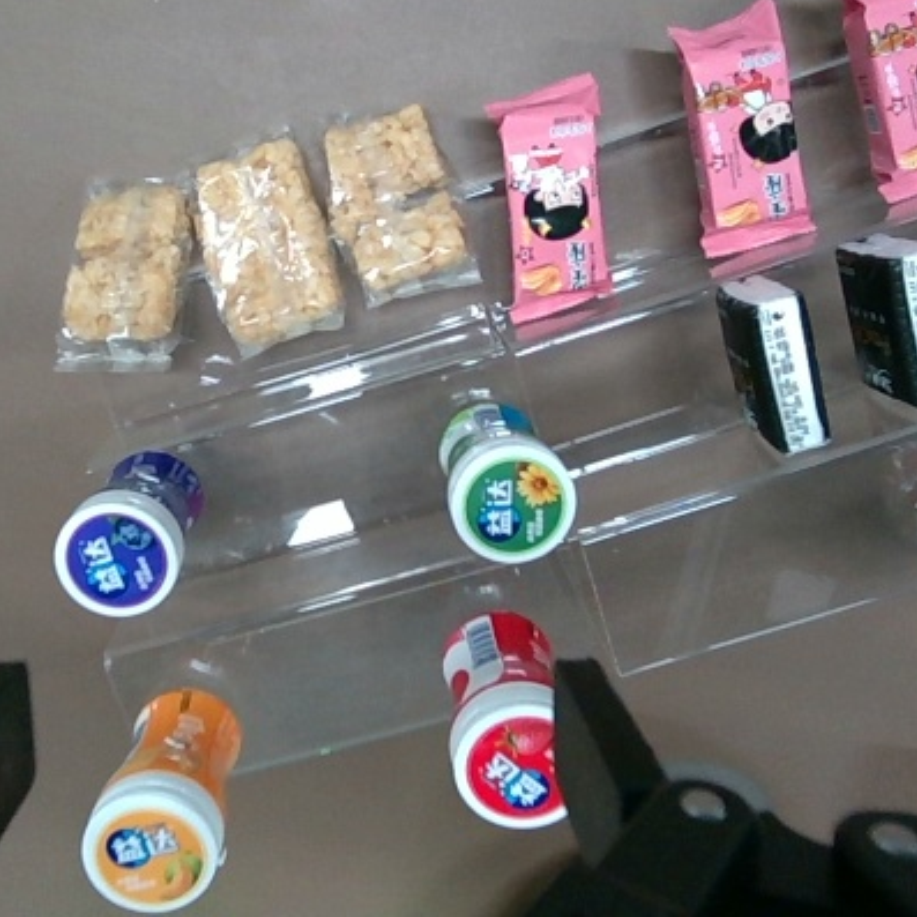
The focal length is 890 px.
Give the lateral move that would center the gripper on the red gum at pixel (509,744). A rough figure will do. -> right 7cm
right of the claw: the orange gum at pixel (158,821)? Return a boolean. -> false
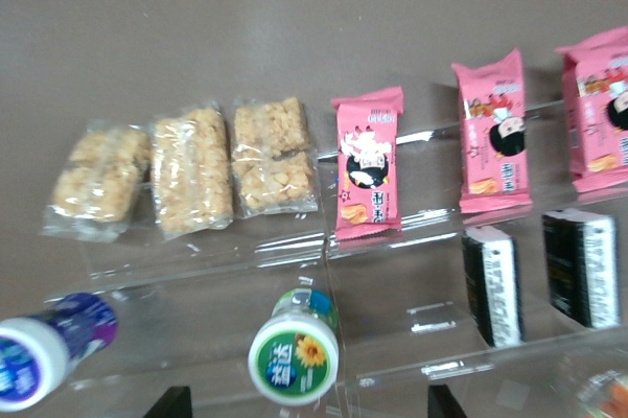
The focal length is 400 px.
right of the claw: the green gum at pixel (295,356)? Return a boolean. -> false
